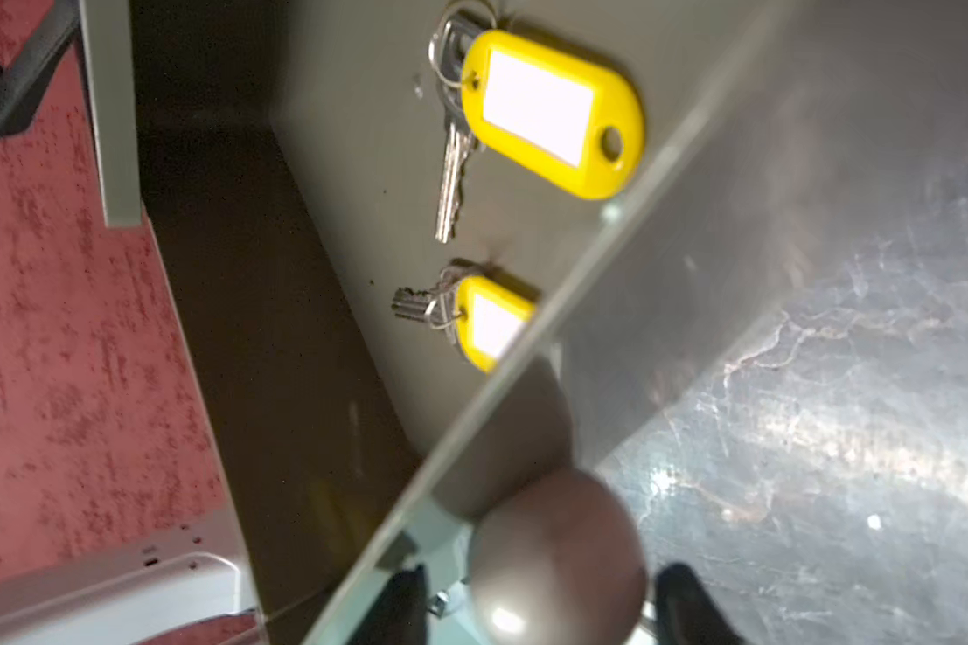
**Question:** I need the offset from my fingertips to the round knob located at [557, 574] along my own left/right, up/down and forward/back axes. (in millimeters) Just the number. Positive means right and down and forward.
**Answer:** [+3, -16, -7]

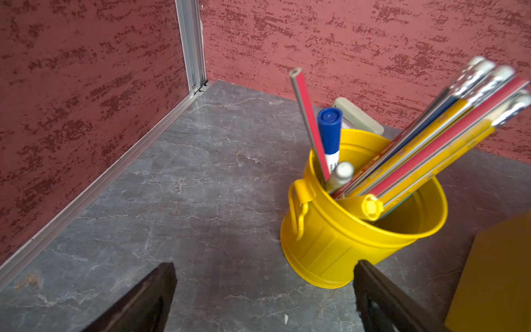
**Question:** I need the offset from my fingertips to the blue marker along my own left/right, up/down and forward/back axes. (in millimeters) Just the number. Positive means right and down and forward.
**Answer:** [+46, -47, +61]

